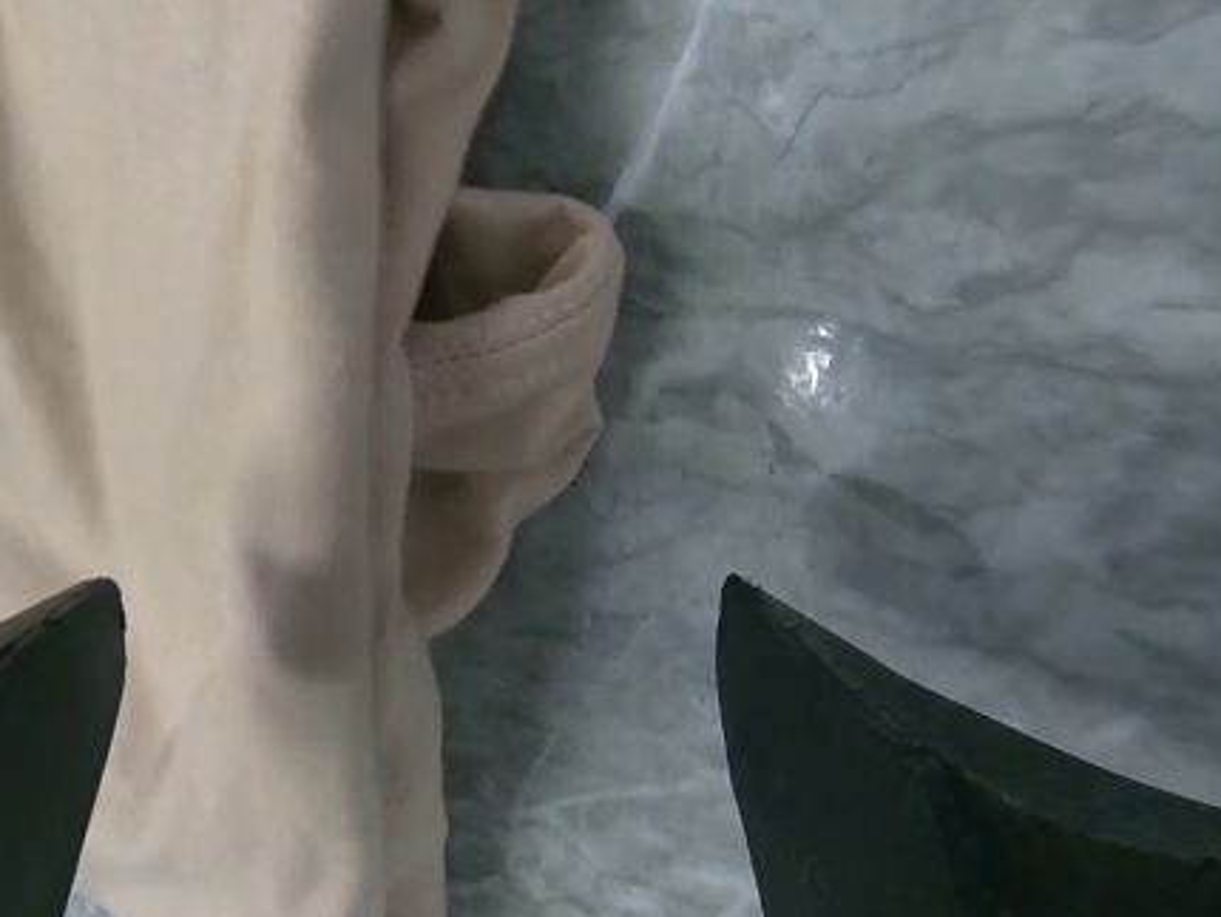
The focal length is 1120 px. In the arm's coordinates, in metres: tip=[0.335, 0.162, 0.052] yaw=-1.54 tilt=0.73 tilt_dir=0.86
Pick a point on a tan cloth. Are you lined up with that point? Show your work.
Tan cloth: at (38, 120)
Spot straight below the gripper: (507, 538)
Offset right in the picture ≈ -0.084 m
Offset up in the picture ≈ 0.057 m
Picture right, in the arm's axes = (cos(yaw), sin(yaw)) = (cos(-1.54), sin(-1.54)) = (0.031, -1.000)
Picture up, in the arm's axes = (-sin(yaw), cos(yaw)) = (1.000, 0.031)
Move = offset right * picture right + offset up * picture up = -0.084 * (0.031, -1.000) + 0.057 * (1.000, 0.031) = (0.054, 0.086) m
Goal = tip + move = (0.335, 0.162) + (0.054, 0.086) = (0.389, 0.248) m
Length of the move = sqrt(0.054^2 + 0.086^2) = 0.102 m
Lined up (within 0.02 m)? 0.102 >= 0.02, so no
